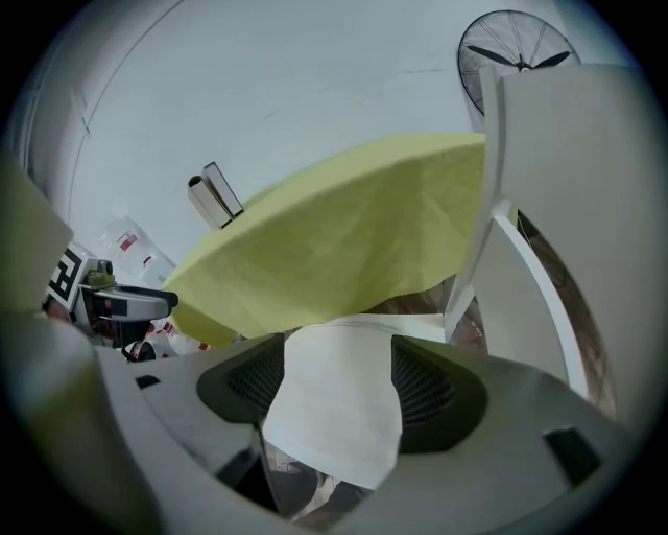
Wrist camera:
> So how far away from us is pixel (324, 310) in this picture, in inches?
16.1 in
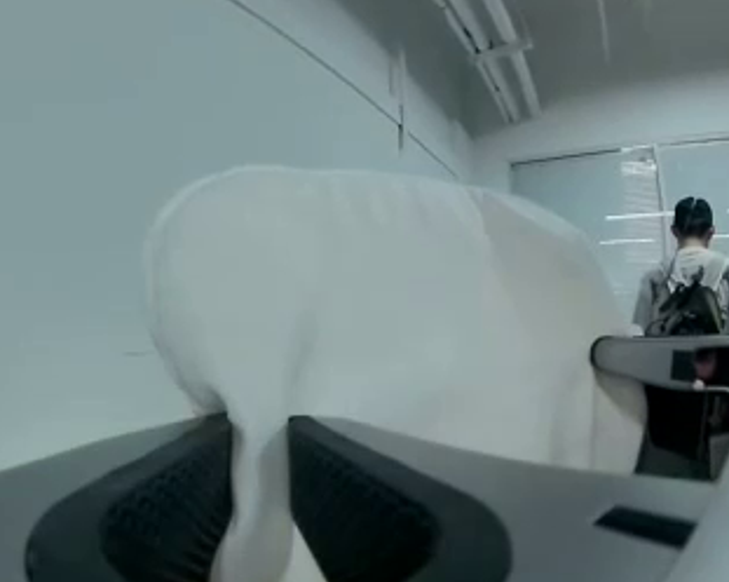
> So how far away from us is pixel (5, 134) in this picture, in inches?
16.6 in
